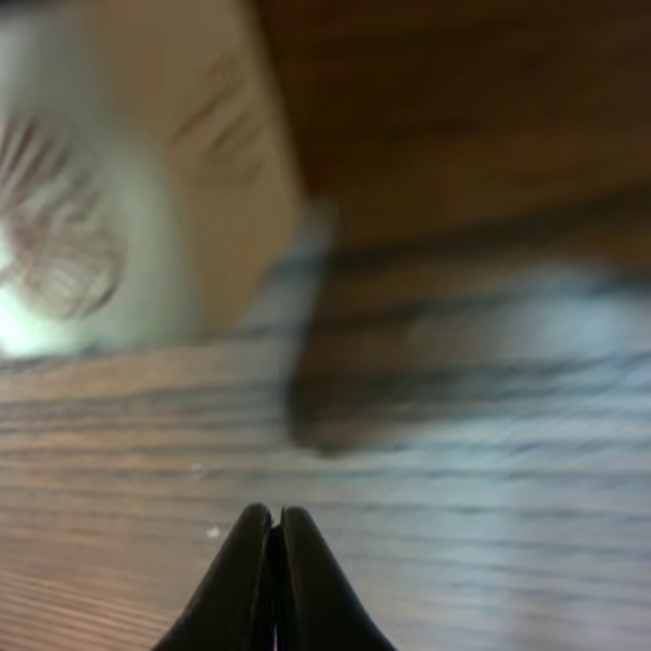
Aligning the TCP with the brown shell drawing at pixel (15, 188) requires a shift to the left.
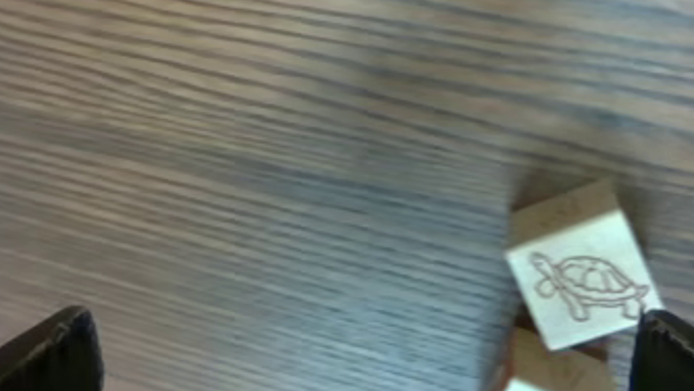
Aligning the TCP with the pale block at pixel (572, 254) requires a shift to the right.
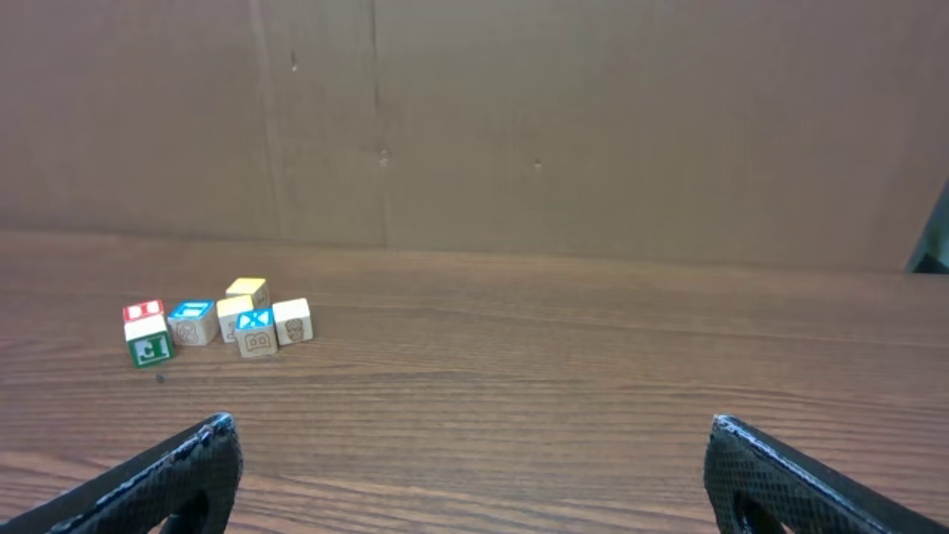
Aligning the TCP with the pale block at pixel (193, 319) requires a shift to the left.
